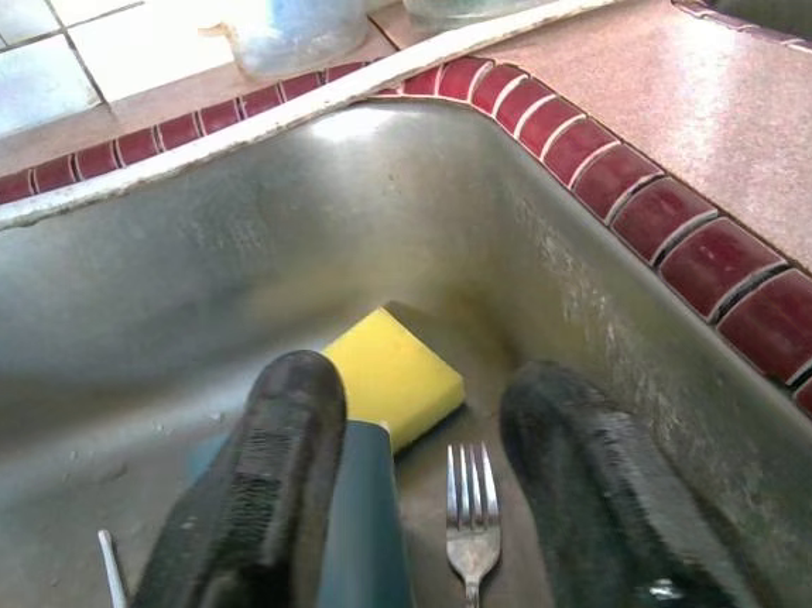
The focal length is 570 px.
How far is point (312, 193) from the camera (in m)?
0.258
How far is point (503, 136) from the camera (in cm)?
19.2
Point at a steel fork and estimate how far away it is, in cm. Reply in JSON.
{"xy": [470, 529], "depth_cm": 23.9}
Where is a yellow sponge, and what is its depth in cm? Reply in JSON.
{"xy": [393, 374], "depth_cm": 27.9}
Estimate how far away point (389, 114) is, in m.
0.233
